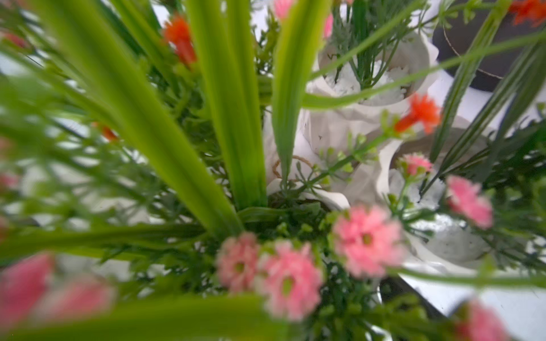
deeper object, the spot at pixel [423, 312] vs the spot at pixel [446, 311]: The spot at pixel [446, 311].
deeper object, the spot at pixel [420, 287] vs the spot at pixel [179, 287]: The spot at pixel [420, 287].
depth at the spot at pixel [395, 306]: 80 mm.
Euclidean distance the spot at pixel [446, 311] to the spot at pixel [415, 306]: 115 mm.
